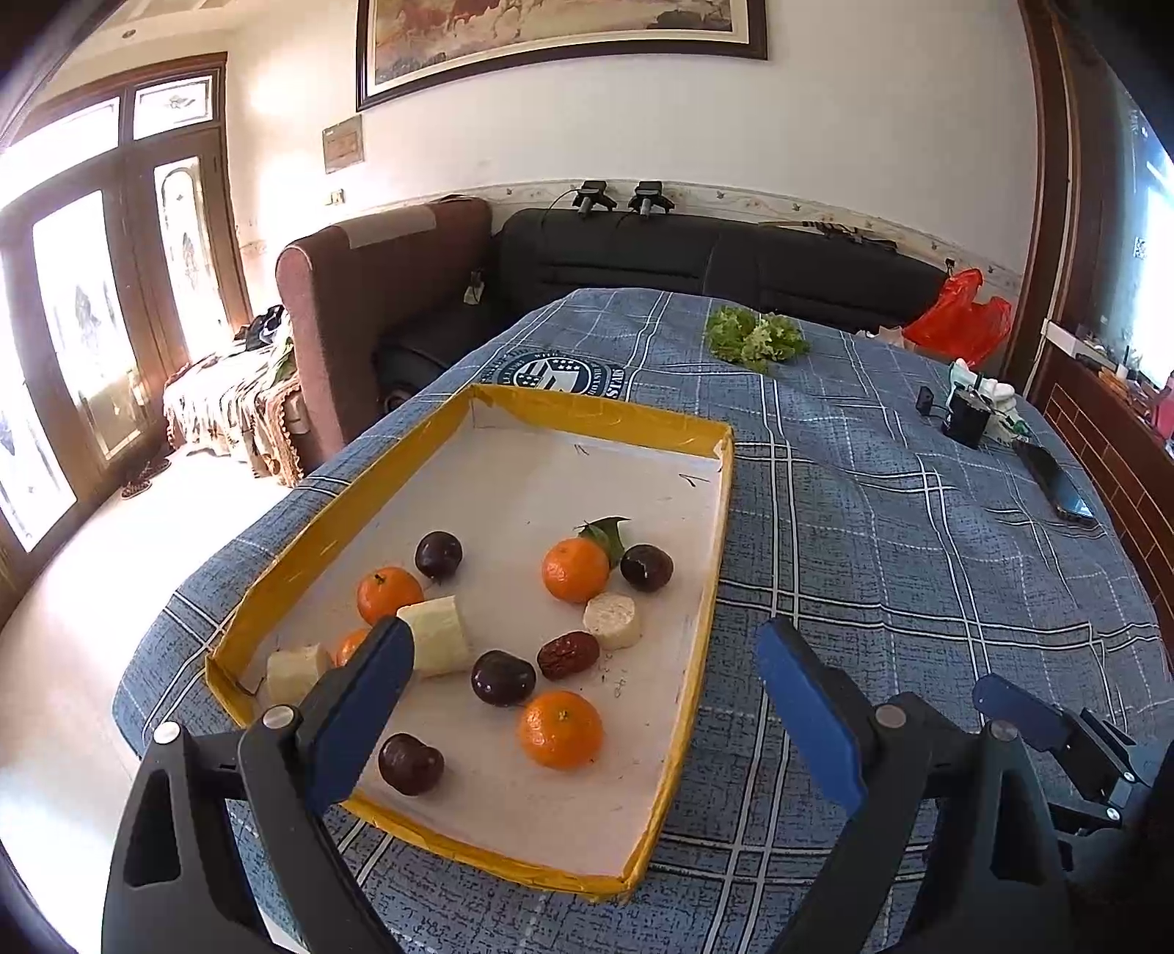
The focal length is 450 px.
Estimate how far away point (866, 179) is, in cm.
111.7
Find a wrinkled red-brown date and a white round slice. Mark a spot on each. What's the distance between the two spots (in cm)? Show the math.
Wrinkled red-brown date: at (569, 654), depth: about 20.7 cm
White round slice: at (609, 617), depth: about 22.4 cm
Offset in the image plane: about 2.4 cm
Depth offset = 22.4 - 20.7 = 1.7 cm
Distance = sqrt(offset in the image plane^2 + depth offset^2) = sqrt(2.4^2 + 1.7^2) = 2.9 cm
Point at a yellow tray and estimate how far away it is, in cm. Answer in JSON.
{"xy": [507, 468], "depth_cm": 34.7}
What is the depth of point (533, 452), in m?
0.363
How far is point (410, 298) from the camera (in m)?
1.363
